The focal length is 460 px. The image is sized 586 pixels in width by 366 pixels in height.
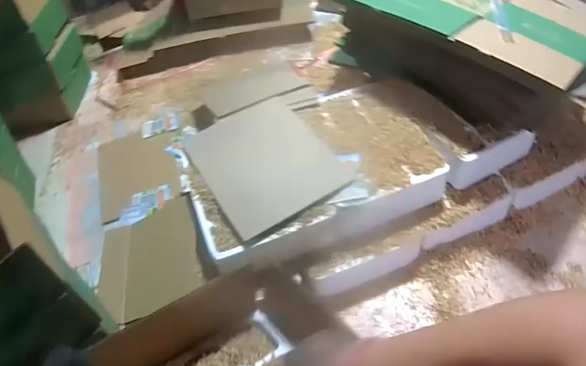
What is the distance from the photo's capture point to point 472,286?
0.69 metres

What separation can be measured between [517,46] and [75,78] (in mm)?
1047

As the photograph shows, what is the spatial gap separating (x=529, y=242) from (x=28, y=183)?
1.05m

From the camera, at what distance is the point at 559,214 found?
0.75 meters

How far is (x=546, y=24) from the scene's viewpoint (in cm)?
63.0

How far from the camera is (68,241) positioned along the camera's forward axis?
840 millimetres

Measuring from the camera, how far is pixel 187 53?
46.29 inches

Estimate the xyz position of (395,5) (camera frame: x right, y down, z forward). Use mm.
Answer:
(160, -291, 701)

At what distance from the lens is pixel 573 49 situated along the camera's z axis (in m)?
0.58

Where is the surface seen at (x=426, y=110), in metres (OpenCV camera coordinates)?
(0.224, -0.123, 0.749)

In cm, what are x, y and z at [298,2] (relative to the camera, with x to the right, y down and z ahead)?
(0.4, -49.1, 120.0)

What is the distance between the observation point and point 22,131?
3.135 feet

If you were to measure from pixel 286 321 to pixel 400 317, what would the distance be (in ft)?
0.81

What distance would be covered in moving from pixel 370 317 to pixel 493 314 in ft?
1.36

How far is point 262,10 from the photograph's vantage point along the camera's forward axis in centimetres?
116.9

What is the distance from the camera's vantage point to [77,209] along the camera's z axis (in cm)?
89.3
